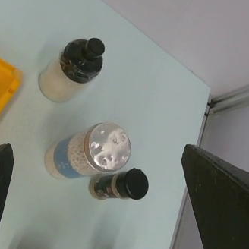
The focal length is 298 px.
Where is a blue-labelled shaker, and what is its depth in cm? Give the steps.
Position in the image: (69, 159)
Edges: (85, 130), (91, 175)
Apparent size = sqrt((91 - 85)**2 + (175 - 130)**2) = 45 px
Physical size ~ 5.6 cm
Depth = focal length * physical size / apparent size = 298 * 5.6 / 45 = 37.1 cm
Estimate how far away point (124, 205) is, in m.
0.499
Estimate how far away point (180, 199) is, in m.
0.559
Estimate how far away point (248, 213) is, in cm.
8.4
